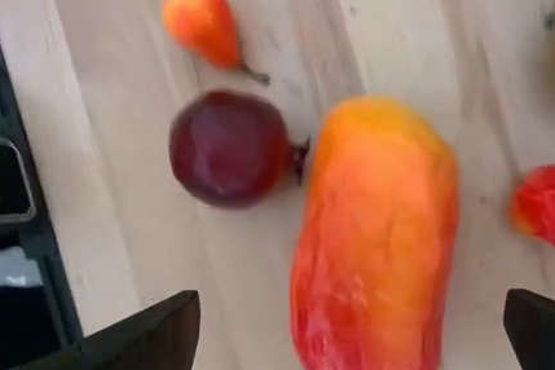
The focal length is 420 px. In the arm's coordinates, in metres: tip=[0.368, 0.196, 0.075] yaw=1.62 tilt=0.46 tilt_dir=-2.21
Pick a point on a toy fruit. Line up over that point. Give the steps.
Toy fruit: at (374, 256)
Going straight down, the gripper lands at: (369, 292)
Gap right in the picture ≈ 0.002 m
Gap up in the picture ≈ 0.011 m
Picture right, in the arm's axes = (cos(yaw), sin(yaw)) = (cos(1.62), sin(1.62)) = (-0.049, 0.999)
Picture up, in the arm's axes = (-sin(yaw), cos(yaw)) = (-0.999, -0.049)
Move = gap right * picture right + gap up * picture up = 0.002 * (-0.049, 0.999) + 0.011 * (-0.999, -0.049) = (-0.011, 0.001) m
New position = tip + move = (0.368, 0.196) + (-0.011, 0.001) = (0.357, 0.197) m
Length of the move = sqrt((-0.011)^2 + 0.001^2) = 0.011 m
Lined up already (within 0.02 m)? 0.011 < 0.02, so yes
